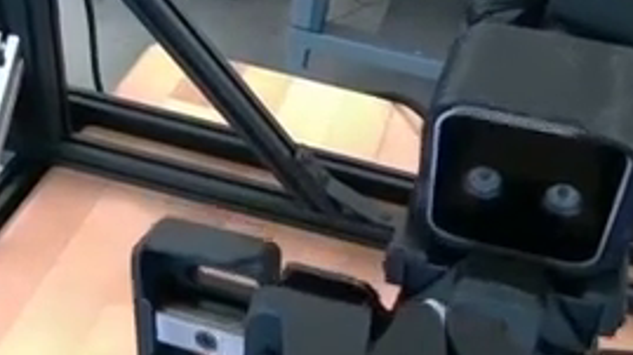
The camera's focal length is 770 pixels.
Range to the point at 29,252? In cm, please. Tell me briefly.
Roughly 53.3 cm from the viewpoint.
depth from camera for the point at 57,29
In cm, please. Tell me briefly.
Maybe 54.3 cm.
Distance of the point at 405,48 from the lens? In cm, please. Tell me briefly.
That's 193.6 cm.
